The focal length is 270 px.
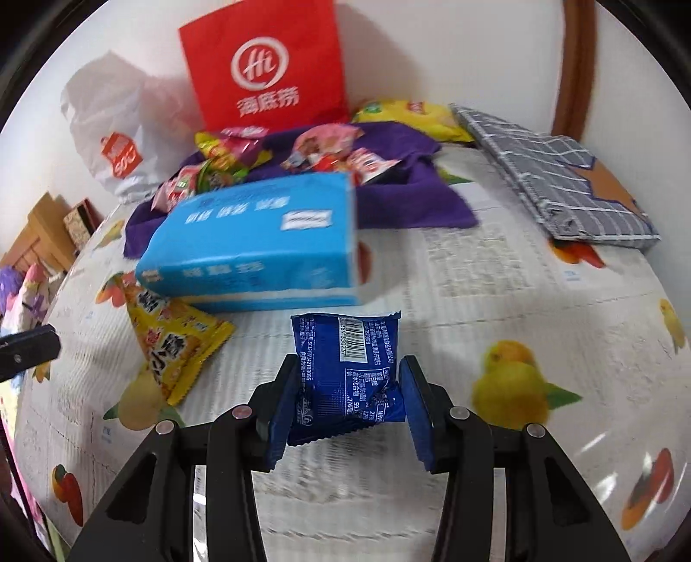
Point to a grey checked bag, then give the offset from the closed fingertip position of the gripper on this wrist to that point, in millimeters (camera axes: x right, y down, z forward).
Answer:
(557, 181), offset (255, -177, 105)

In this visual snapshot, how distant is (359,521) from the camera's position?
92mm

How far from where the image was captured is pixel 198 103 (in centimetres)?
28.5

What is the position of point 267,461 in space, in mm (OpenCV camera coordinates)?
(-23, 45, 60)

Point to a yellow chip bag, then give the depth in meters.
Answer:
[409, 113], 0.337 meters

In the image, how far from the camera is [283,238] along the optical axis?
0.14m

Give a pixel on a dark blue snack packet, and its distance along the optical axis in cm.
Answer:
(345, 371), 10.7 cm

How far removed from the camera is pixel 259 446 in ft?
0.20

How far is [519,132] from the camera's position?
34.6cm

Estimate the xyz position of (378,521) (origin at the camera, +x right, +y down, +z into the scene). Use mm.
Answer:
(13, 107, 91)

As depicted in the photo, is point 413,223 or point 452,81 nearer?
point 413,223

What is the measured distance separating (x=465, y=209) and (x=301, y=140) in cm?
19.0

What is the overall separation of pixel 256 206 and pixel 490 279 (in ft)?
0.56

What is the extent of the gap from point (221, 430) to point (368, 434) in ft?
0.27

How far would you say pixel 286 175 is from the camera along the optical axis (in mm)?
297

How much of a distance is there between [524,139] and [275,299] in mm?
465

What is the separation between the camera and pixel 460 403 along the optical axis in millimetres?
129

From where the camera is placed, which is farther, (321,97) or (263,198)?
(321,97)

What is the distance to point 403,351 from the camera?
0.503 ft
